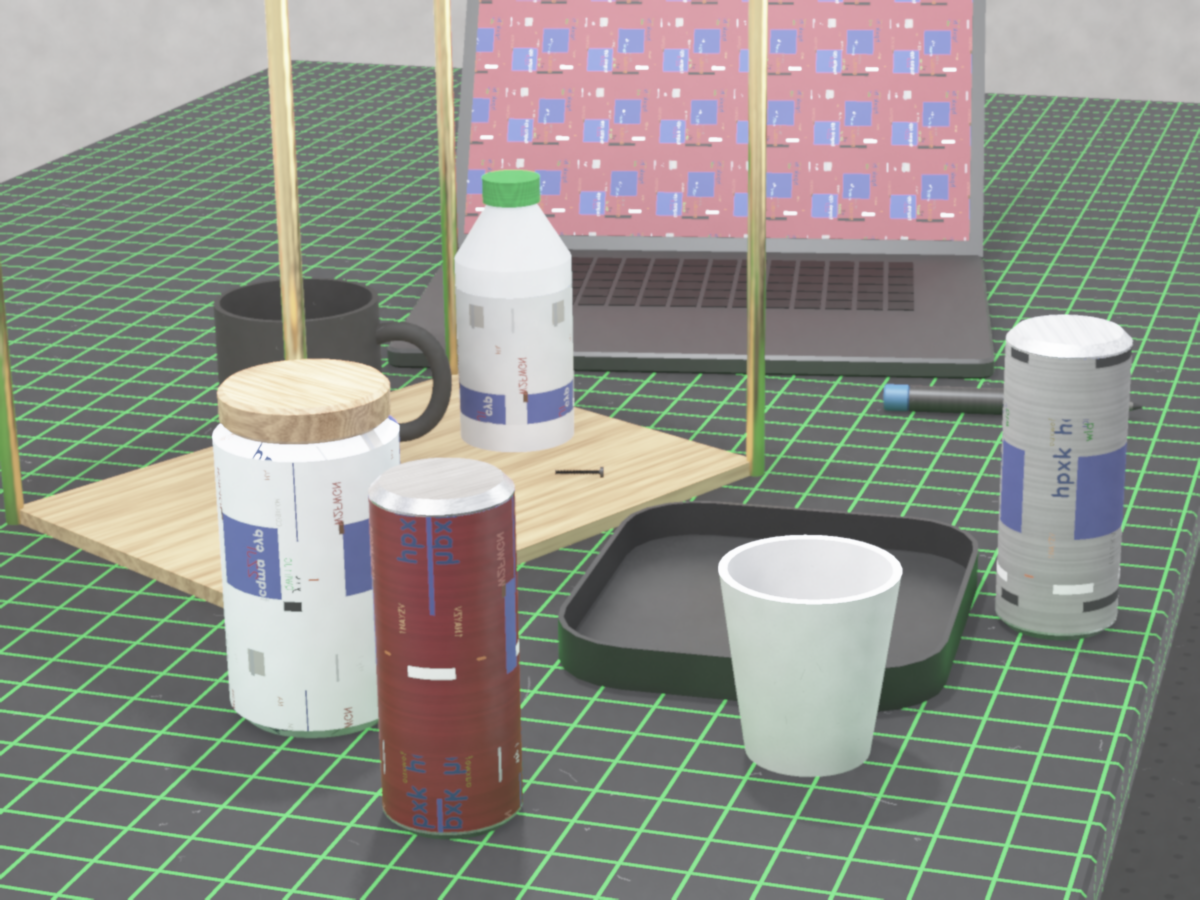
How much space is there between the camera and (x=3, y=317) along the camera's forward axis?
123.6cm

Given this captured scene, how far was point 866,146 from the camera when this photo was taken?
1.711 m

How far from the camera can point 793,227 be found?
5.582 ft

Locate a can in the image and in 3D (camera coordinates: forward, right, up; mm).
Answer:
[447, 646], at (920, -55, -70)

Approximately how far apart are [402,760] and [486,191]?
1.471ft

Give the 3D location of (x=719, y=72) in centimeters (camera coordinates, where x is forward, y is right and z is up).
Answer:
(173.5, 8.1, 25.5)

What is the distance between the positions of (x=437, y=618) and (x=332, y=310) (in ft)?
1.439

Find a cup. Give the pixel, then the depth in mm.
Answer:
(809, 648), 968 mm

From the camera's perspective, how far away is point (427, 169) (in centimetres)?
199.8

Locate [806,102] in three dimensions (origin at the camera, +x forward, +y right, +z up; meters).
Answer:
(1.724, 0.139, 0.233)

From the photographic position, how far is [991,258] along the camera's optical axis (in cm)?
172.2

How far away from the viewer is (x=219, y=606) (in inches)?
45.88

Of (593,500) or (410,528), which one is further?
(593,500)

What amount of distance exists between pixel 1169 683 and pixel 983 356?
172.4 centimetres

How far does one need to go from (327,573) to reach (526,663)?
0.129m

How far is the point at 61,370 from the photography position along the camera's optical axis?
151.1 cm

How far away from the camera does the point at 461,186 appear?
1.733 m

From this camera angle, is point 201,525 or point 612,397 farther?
point 612,397

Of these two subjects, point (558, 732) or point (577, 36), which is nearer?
point (558, 732)
